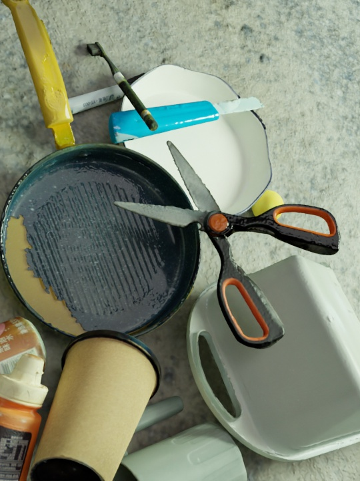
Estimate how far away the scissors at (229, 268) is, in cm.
59.9
